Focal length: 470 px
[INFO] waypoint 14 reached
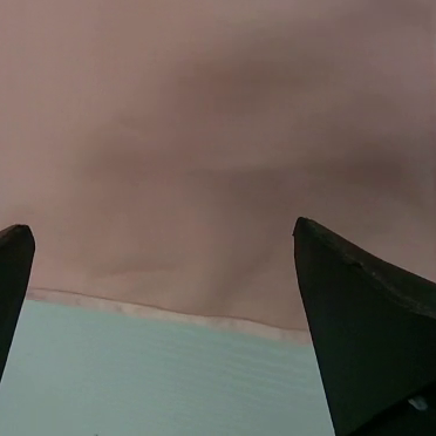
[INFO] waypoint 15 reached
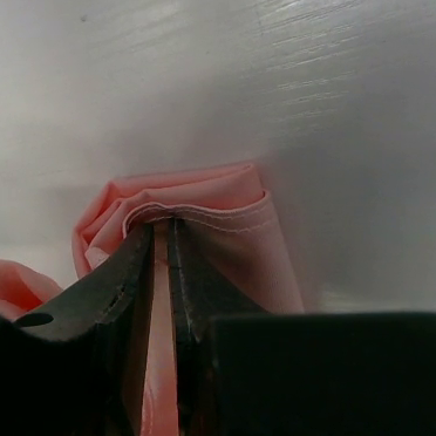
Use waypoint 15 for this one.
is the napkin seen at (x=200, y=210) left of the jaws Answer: No.
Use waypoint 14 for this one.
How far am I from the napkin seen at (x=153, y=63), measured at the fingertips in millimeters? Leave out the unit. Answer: 97
